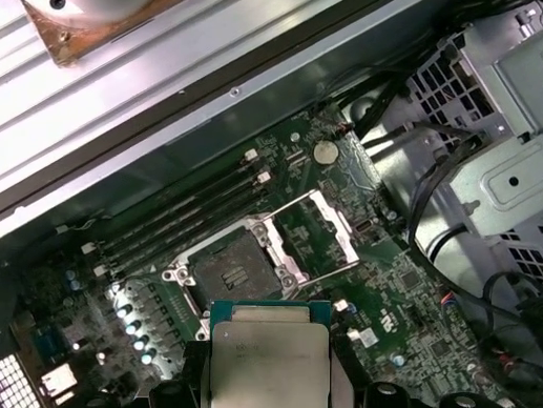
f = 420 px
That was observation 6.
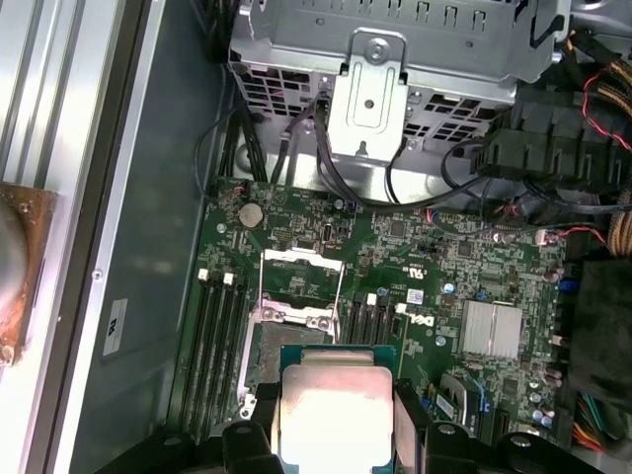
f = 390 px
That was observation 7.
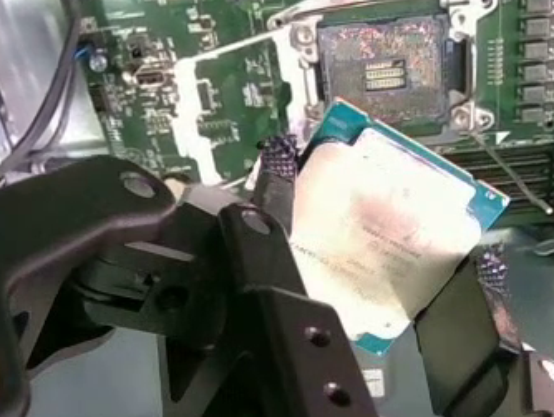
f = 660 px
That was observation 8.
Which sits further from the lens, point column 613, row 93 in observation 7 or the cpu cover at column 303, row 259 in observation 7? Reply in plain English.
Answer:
Given the cpu cover at column 303, row 259 in observation 7 and point column 613, row 93 in observation 7, the farther one from the lens is the cpu cover at column 303, row 259 in observation 7.
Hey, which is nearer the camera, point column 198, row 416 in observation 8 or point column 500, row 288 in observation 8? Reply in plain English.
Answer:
Looking at point column 198, row 416 in observation 8 and point column 500, row 288 in observation 8, what sits nearer the lens is point column 198, row 416 in observation 8.
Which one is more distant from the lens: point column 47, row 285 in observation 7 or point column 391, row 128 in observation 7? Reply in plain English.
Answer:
Checking point column 47, row 285 in observation 7 against point column 391, row 128 in observation 7, the farther from the camera turns out to be point column 47, row 285 in observation 7.
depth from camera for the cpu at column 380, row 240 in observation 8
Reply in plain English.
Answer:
The cpu at column 380, row 240 in observation 8 lies at roughly 145mm from the camera.
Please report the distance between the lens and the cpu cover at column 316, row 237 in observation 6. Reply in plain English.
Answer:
Seen from the camera, the cpu cover at column 316, row 237 in observation 6 lies at a depth of 341mm.
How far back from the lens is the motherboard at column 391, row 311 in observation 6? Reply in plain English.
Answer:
The motherboard at column 391, row 311 in observation 6 is at a depth of 342mm.
